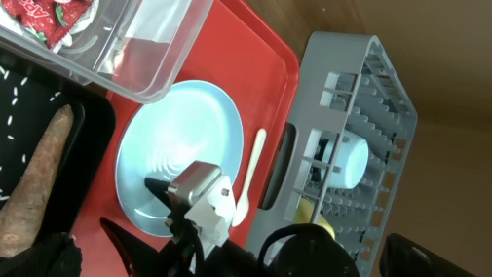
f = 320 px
So if I just push forward from here, do I pass within 5 centimetres of the light blue plate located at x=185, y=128?
[A] No [B] Yes
-> A
Estimate the distance from the fingertips to the dishwasher rack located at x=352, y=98.
[A] 71.1 centimetres [B] 116.6 centimetres [C] 191.1 centimetres [D] 43.4 centimetres
-> D
How far forward of the tool tip is the light blue plate, along the tool axis?
[A] 27.0 centimetres [B] 18.1 centimetres
-> A
